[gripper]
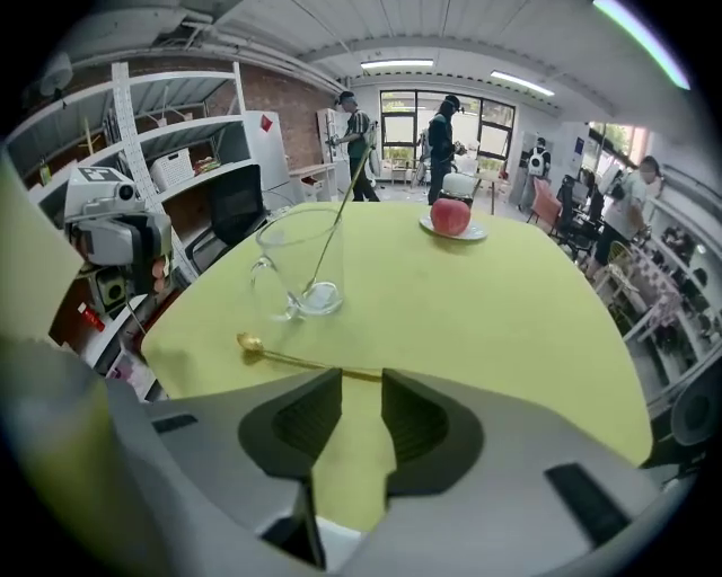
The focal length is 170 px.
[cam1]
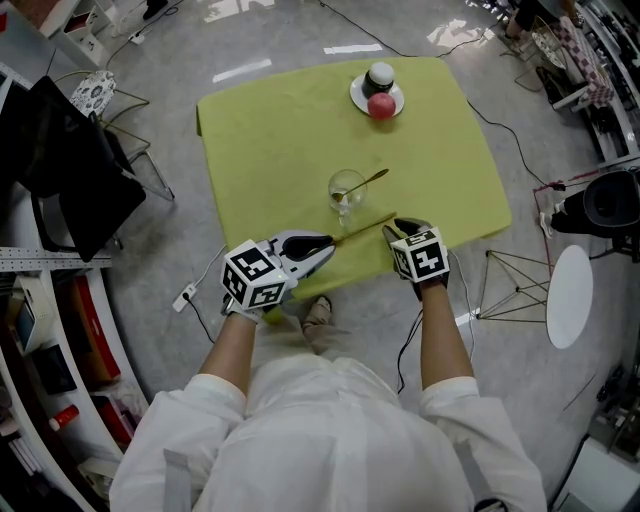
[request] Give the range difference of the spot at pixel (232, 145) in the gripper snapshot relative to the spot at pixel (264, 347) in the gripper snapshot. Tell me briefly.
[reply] The spot at pixel (232, 145) in the gripper snapshot is 970 millimeters farther back.
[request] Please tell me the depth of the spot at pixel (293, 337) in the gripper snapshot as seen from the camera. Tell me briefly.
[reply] Roughly 173 millimeters from the viewpoint.
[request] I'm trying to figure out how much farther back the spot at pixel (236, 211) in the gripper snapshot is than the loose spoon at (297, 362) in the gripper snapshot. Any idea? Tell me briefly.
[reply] Roughly 870 millimeters.
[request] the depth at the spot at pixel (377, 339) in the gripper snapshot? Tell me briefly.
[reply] The depth is 165 millimeters.
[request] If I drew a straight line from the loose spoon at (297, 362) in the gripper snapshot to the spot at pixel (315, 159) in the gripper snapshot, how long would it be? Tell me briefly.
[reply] Just about 4097 millimeters.
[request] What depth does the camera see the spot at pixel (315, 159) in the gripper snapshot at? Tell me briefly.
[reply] It's about 3071 millimeters away.
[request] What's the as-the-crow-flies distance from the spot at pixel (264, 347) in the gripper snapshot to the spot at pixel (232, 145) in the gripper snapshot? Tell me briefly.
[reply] It comes to 2048 millimeters.
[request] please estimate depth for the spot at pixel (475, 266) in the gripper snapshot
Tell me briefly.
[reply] Its depth is about 236 millimeters.
